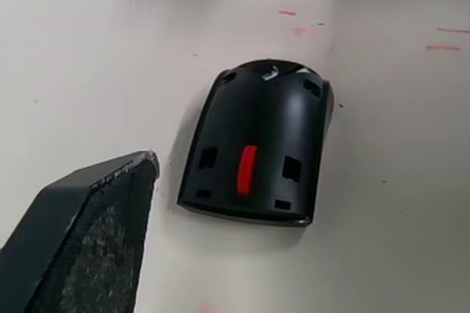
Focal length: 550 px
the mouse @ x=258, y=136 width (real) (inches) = 2.4
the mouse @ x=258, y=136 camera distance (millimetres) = 240
